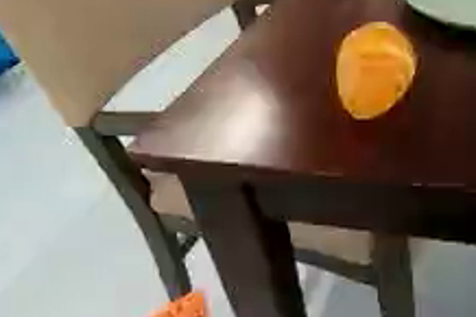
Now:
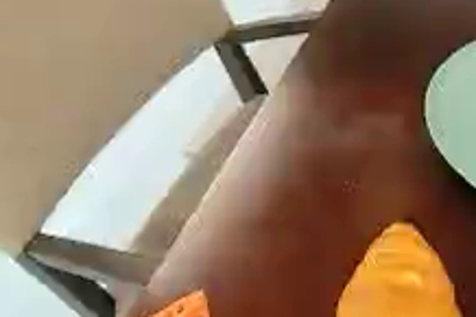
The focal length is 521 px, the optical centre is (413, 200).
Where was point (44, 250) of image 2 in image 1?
[105, 121]
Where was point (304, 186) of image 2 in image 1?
[315, 25]
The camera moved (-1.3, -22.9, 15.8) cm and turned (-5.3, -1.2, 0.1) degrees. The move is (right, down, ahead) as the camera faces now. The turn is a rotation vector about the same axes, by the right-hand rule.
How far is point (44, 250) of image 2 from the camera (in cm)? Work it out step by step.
In image 1: (105, 121)
Lens distortion: small
With the camera's turn undone = (105, 121) rotated by (5.3, 1.2, -0.1) degrees = (114, 73)
Disparity in y = 73 - 250 = -177 px
Pixels from centre = 73 - 200 = -127 px
Depth = (focal length * move down - pixels from centre * move ahead) / disparity = (521 * (-22.9) - (-127) * 15.8) / (-177) = (-11930.9 - (-2006.6)) / (-177) = -9924.3 / (-177) = 56.1 cm
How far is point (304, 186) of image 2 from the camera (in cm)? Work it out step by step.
In image 1: (315, 25)
Lens distortion: small
With the camera's turn undone = (315, 25) rotated by (5.3, 1.2, -0.1) degrees = (323, -30)
Disparity in y = -30 - 186 = -216 px
Pixels from centre = -30 - 200 = -230 px
Depth = (focal length * move down - pixels from centre * move ahead) / disparity = (521 * (-22.9) - (-230) * 15.8) / (-216) = (-11930.9 - (-3634)) / (-216) = -8296.9 / (-216) = 38.4 cm
